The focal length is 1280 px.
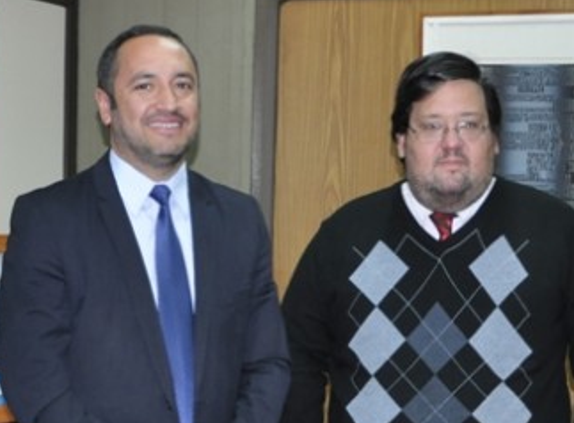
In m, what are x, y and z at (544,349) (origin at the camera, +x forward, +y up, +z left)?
(2.11, -0.23, -0.42)

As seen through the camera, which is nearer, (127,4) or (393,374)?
(393,374)

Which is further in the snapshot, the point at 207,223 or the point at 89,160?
the point at 89,160

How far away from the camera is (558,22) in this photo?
10.7ft

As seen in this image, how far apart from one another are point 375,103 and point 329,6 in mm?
294

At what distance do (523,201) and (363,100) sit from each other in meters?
1.34

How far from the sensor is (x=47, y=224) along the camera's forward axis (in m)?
2.08

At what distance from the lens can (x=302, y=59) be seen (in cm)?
353

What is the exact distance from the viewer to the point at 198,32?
369 centimetres

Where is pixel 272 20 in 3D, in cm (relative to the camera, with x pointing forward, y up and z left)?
(353, 52, 4)

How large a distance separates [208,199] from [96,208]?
216 mm

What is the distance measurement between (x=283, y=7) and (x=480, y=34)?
1.83 ft

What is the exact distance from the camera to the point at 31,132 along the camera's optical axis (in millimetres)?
3666

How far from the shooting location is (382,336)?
7.00 ft

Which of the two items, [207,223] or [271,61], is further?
[271,61]

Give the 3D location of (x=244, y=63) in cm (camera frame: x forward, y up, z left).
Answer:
(363, 42, 12)

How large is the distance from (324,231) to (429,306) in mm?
267

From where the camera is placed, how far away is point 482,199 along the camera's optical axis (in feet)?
7.14

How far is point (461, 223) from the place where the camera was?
2155mm

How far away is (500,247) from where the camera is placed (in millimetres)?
2123

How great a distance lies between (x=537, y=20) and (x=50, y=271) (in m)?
1.69
